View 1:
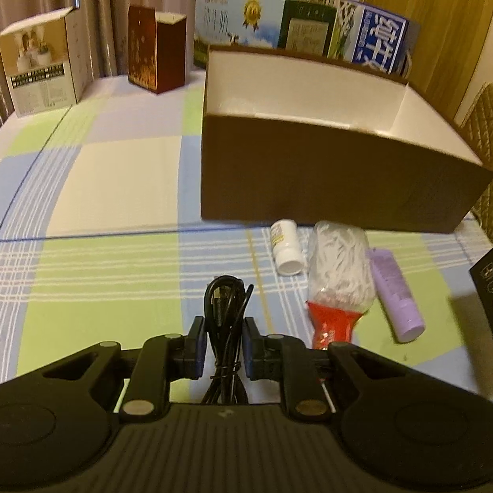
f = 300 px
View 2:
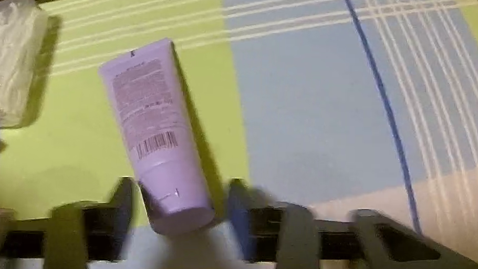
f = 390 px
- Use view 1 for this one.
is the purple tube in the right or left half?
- Right.
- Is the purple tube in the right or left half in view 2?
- Left.
